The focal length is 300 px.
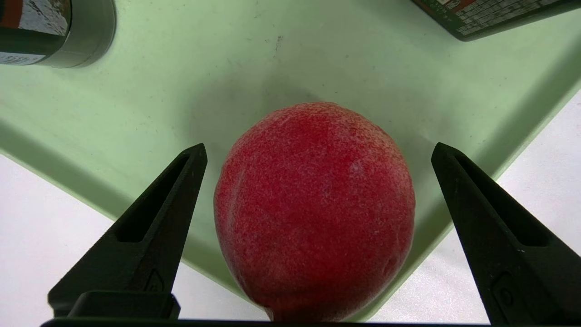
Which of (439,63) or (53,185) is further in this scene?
(53,185)

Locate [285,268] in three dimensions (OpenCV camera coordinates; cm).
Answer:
(-0.2, 2.7, 7.9)

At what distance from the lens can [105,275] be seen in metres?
0.067

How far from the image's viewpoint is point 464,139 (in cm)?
13.4

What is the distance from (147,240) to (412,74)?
0.121 metres

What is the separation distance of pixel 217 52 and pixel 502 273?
13.4cm

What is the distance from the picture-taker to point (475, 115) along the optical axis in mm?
131

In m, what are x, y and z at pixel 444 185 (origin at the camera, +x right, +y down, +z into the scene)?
(0.060, 0.007, 0.117)

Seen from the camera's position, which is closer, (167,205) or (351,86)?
(167,205)

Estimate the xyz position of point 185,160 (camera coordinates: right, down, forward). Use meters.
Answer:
(-0.041, -0.003, 0.113)

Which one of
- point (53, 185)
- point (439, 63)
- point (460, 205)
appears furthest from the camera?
point (53, 185)

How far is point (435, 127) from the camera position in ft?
0.440

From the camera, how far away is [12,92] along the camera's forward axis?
14.3 centimetres

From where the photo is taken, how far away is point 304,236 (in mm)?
79

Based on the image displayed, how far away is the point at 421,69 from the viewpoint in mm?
129

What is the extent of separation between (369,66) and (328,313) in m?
0.101

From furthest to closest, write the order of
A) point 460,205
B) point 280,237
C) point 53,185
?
point 53,185 → point 460,205 → point 280,237

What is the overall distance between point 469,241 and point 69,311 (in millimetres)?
113

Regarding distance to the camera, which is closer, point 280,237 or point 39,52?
point 280,237

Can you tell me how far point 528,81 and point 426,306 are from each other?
119 mm

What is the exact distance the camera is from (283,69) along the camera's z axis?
134 millimetres

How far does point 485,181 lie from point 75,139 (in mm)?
182

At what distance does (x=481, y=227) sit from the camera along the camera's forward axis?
0.091 meters
